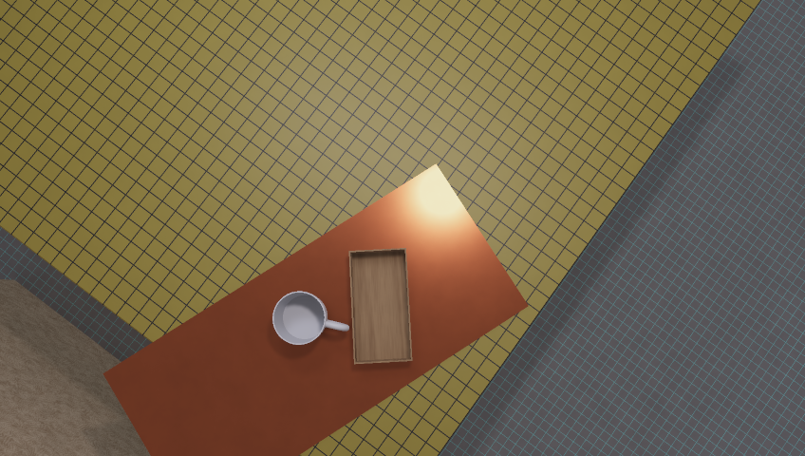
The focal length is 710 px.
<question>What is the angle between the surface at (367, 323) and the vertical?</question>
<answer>Around 90 degrees</answer>
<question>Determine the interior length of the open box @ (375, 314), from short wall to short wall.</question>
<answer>Around 0.170 meters</answer>
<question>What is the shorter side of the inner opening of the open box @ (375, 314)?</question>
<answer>Around 0.086 meters</answer>
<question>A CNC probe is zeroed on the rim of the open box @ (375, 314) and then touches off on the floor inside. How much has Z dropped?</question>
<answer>Around 0.034 meters</answer>
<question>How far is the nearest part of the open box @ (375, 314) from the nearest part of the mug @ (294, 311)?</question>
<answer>Around 0.005 meters</answer>
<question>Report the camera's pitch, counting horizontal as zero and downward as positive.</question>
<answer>Around 84 degrees</answer>
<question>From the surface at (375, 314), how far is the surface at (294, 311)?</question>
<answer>Around 0.129 meters</answer>
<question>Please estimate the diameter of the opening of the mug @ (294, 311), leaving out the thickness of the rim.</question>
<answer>Around 0.077 meters</answer>
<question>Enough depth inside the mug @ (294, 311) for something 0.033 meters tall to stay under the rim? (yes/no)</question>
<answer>Yes</answer>
